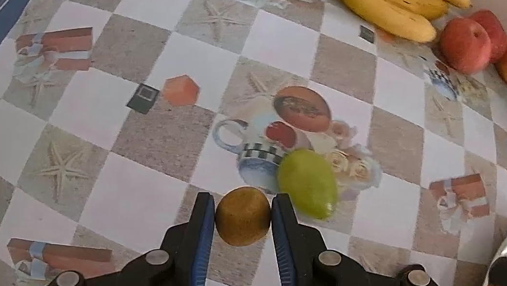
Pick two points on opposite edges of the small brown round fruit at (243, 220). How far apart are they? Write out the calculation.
Real size ≈ 2.6 cm
Edge pixels: (239, 187), (246, 245)
Size in the image = √((246 − 239)² + (245 − 187)²) = 58 px
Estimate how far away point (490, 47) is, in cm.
26.8
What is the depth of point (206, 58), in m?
0.257
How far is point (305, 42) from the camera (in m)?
0.279
